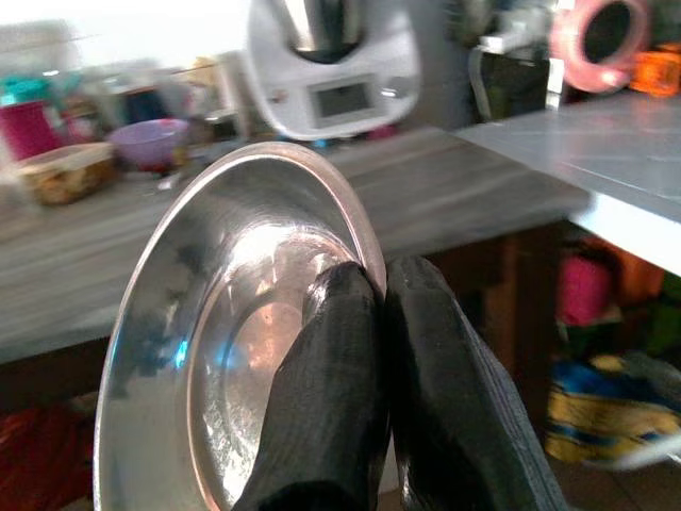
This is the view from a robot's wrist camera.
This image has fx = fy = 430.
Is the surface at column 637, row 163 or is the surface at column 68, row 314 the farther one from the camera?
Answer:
The surface at column 637, row 163 is farther.
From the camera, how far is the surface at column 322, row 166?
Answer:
11.6 centimeters, roughly.
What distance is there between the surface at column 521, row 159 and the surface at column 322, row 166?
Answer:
My estimate is 46.1 centimeters.
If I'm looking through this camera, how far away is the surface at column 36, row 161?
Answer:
It's 70.8 centimeters away.
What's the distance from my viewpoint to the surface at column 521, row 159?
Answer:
I'd estimate 51.2 centimeters.
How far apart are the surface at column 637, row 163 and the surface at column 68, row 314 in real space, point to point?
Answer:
Around 56.3 centimeters, point to point.
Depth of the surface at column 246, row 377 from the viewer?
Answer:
The depth is 17.3 centimeters.
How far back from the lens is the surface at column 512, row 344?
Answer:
47.0 centimeters or so.
